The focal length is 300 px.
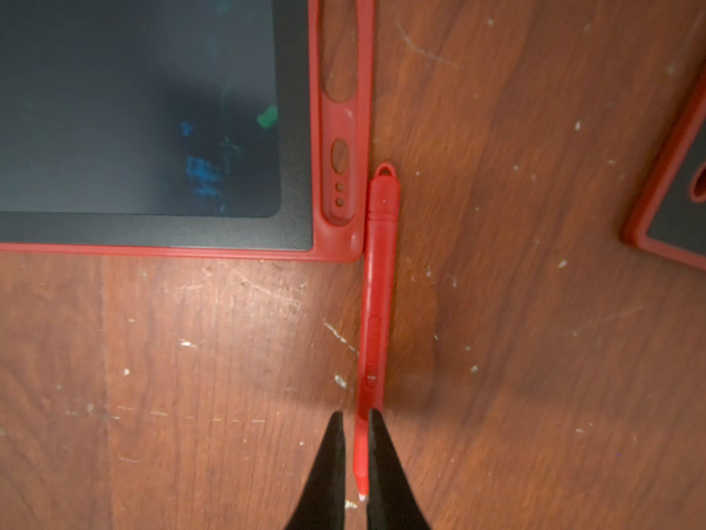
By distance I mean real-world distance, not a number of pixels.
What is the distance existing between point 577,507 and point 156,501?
0.556 feet

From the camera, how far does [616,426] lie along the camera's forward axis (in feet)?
0.33

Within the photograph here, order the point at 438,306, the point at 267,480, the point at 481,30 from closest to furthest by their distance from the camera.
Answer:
1. the point at 481,30
2. the point at 438,306
3. the point at 267,480

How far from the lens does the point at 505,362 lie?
0.10 meters

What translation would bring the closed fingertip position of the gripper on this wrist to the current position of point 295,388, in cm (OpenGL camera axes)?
(-2.4, 0.9, -1.0)

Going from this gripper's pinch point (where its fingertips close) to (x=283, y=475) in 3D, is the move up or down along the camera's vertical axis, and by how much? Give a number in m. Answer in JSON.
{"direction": "down", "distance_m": 0.027}

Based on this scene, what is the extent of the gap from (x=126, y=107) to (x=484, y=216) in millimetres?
102

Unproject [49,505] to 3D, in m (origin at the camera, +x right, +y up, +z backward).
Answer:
(-0.130, -0.096, -0.132)

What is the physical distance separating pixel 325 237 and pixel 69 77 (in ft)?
0.25

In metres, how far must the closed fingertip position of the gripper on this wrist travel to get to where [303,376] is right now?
0.03

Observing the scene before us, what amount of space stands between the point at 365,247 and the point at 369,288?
1.1 cm

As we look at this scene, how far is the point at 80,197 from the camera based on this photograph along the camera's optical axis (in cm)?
8.9

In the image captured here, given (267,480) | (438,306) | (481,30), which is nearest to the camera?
(481,30)

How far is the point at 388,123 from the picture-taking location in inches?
3.09

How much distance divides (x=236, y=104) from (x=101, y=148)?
0.04m

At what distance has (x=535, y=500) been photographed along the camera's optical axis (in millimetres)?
113

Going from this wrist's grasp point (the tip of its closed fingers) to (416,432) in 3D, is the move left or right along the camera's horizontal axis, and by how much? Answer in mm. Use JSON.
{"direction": "right", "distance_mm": 20}

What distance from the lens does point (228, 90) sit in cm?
7.8

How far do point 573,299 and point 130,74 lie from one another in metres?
0.14

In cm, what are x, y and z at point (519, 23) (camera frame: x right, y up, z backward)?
(4.0, 5.5, -7.0)

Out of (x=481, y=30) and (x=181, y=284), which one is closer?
(x=481, y=30)

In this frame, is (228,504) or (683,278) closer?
(683,278)

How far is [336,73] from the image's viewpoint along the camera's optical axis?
7.6 cm

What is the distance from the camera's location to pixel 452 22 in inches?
2.80

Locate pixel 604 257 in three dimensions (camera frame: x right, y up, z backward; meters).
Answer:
(0.074, 0.002, -0.085)

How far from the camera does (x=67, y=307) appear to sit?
10.2cm
